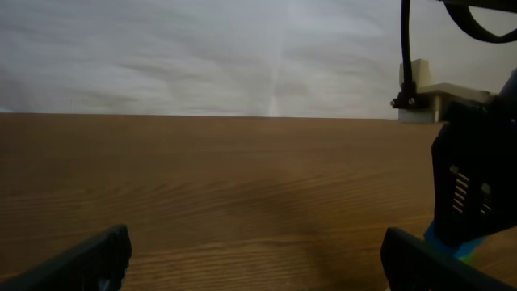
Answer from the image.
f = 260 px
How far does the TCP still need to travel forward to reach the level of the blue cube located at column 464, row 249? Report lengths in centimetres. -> about 8.9 centimetres
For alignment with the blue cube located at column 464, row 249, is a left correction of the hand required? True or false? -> false
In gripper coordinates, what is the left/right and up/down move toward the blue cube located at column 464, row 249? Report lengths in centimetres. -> 16.4 centimetres to the right; 9.2 centimetres down
